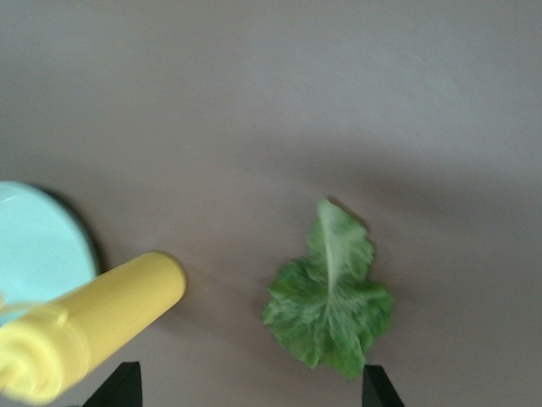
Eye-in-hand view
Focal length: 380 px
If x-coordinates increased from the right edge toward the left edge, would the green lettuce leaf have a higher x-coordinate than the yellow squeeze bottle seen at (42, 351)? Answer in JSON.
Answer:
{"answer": "no"}
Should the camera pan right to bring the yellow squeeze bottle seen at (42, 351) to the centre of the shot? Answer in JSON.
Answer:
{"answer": "no"}
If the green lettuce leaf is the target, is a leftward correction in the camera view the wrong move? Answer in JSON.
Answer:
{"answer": "yes"}
